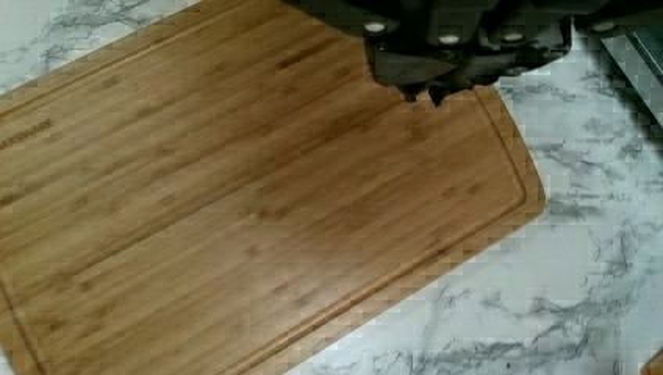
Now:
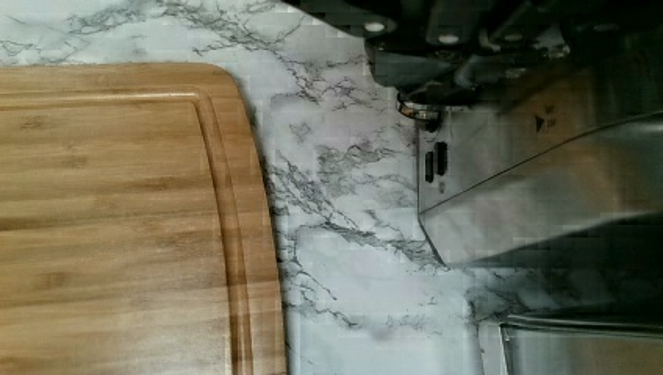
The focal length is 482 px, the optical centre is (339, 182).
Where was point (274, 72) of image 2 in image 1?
out of view
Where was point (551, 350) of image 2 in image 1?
out of view
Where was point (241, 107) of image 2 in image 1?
out of view
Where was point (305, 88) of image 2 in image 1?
out of view
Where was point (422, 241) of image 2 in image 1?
out of view
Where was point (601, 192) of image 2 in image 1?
out of view
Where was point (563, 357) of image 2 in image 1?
out of view
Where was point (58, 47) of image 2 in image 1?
out of view
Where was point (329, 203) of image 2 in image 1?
out of view
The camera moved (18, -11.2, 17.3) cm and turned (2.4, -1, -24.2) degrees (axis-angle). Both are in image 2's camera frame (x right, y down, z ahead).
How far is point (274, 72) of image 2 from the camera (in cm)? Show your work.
In image 1: out of view, so can't triangulate
Estimated depth ~ 29.1 cm
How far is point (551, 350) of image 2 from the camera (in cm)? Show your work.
In image 1: out of view, so can't triangulate
Estimated depth ~ 18.2 cm
